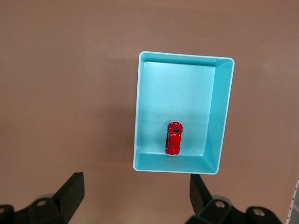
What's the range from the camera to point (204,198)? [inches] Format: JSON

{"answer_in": 4.5}

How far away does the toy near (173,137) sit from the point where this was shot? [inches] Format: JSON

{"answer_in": 21.0}

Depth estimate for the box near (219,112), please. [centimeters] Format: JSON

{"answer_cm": 51.4}

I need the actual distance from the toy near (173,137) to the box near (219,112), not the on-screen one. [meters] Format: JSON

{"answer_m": 0.148}

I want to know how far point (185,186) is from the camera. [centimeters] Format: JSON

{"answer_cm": 62.4}

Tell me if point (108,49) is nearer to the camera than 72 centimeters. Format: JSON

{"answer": true}

